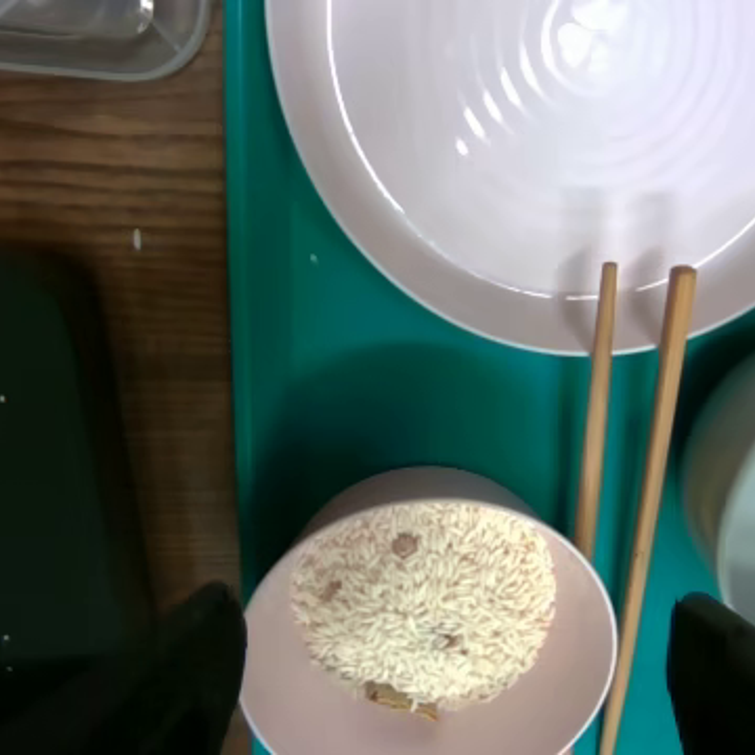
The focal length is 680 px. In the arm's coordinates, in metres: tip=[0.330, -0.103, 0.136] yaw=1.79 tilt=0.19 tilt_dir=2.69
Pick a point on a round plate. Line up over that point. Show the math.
Round plate: pixel (544, 137)
Going straight down, the gripper lands at: (407, 356)
Gap right in the image ≈ 0.042 m
Gap up in the image ≈ 0.069 m
Image right, in the arm's axes = (cos(yaw), sin(yaw)) = (cos(1.79), sin(1.79)) = (-0.217, 0.976)
Image up, in the arm's axes = (-sin(yaw), cos(yaw)) = (-0.976, -0.217)
Move = gap right * image right + gap up * image up = 0.042 * (-0.217, 0.976) + 0.069 * (-0.976, -0.217) = (-0.076, 0.026) m
New position = tip + move = (0.330, -0.103) + (-0.076, 0.026) = (0.254, -0.077) m
Distance to move = sqrt((-0.076)^2 + 0.026^2) = 0.080 m
Already lined up (within 0.02 m)? 0.080 >= 0.02, so no
